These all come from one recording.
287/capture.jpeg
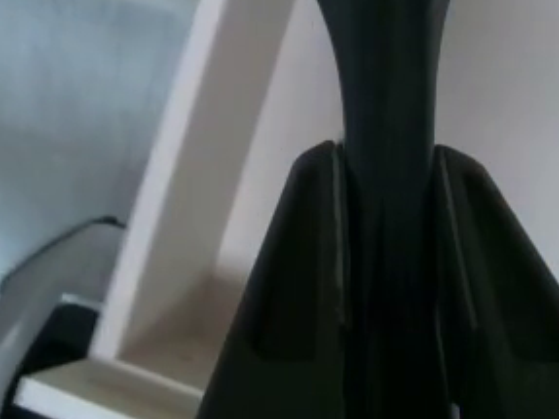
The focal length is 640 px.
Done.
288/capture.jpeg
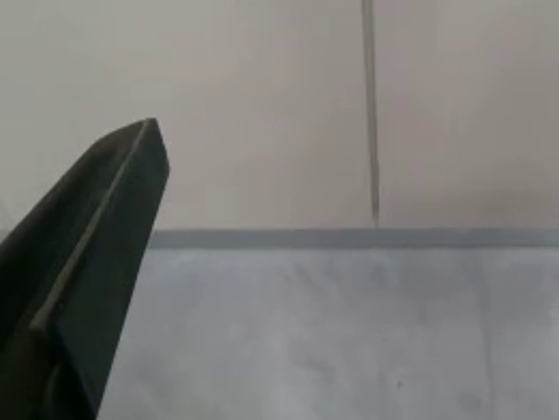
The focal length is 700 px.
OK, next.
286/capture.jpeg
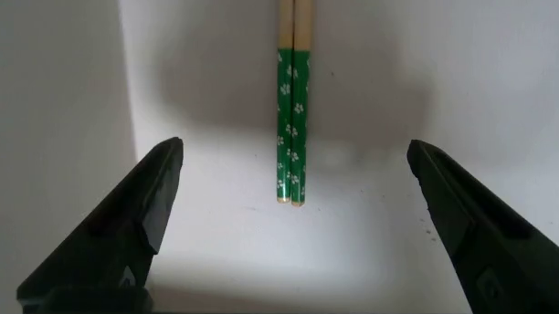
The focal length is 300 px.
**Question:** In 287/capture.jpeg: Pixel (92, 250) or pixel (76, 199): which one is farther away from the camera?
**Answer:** Pixel (76, 199)

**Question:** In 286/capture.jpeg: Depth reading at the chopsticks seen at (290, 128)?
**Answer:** 16 centimeters

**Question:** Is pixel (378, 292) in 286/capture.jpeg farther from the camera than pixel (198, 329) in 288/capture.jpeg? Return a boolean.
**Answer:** False

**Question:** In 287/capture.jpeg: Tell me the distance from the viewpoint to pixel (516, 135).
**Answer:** 53 centimeters

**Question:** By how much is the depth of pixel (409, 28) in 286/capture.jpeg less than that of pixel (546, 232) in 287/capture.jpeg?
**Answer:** 36 centimeters

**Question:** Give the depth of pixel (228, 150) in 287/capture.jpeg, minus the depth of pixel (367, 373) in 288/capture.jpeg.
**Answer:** -20 centimeters

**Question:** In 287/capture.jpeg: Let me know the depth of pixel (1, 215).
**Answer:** 104 centimeters

